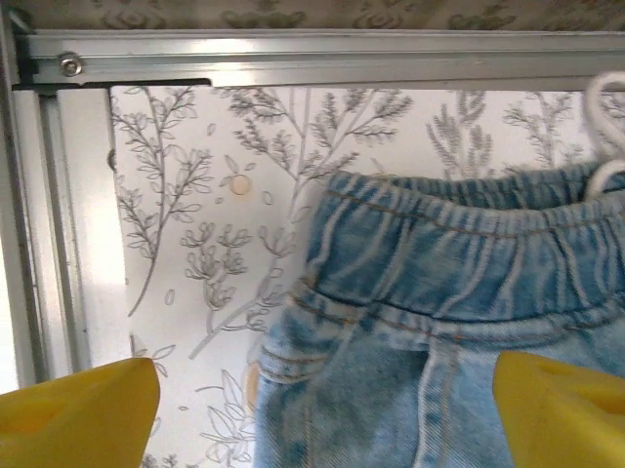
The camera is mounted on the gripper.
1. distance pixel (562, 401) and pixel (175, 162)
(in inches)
6.2 inches.
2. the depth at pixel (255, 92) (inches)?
6.9 inches.
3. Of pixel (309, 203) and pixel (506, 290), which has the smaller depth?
Pixel (506, 290).
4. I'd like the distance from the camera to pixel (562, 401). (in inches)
2.6 inches.
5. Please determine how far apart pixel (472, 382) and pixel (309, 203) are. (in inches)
4.1 inches.
